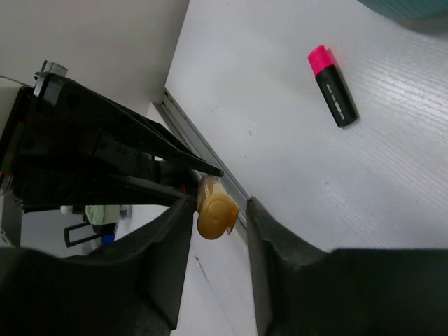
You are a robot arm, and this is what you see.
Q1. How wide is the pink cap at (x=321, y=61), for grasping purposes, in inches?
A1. roughly 1.0 in

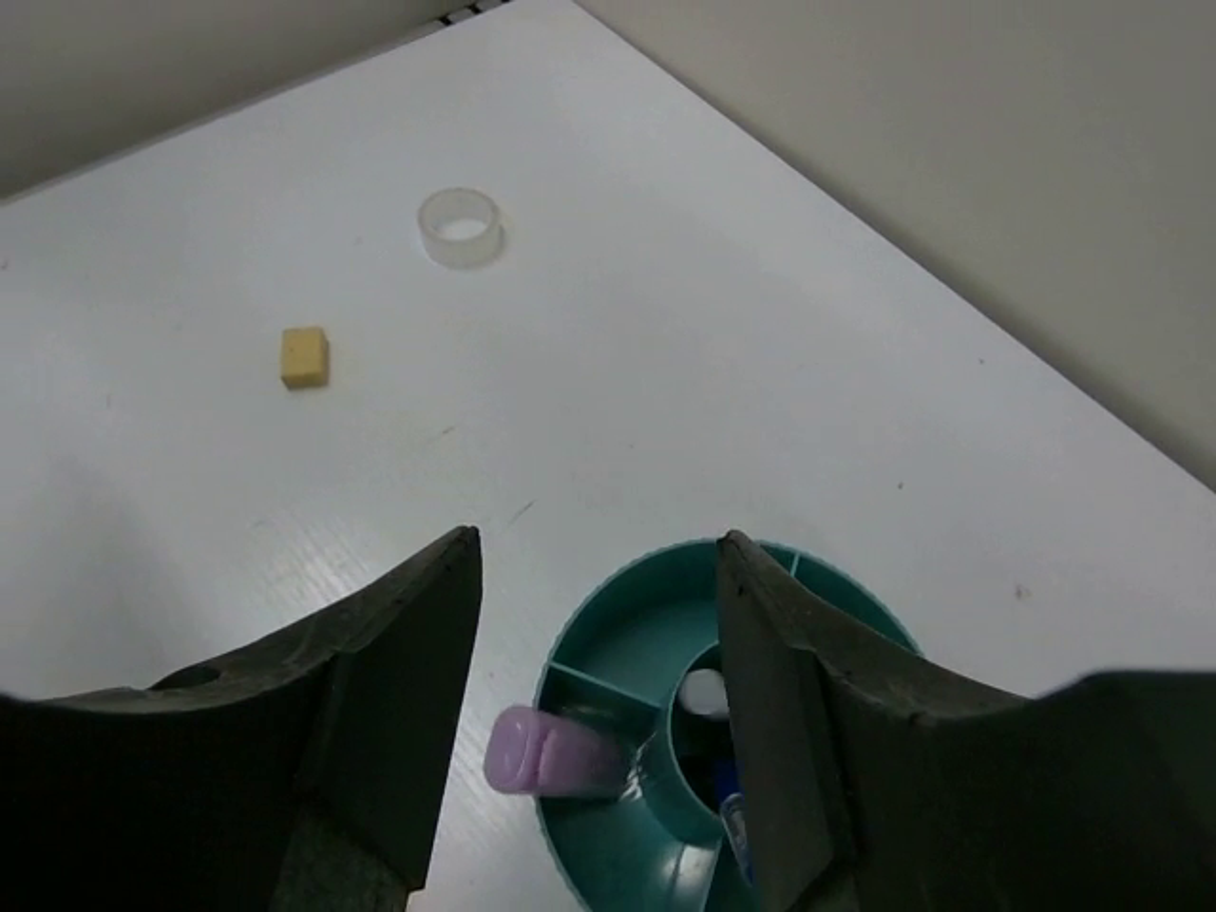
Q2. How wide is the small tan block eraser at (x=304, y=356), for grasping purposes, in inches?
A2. roughly 1.0 in

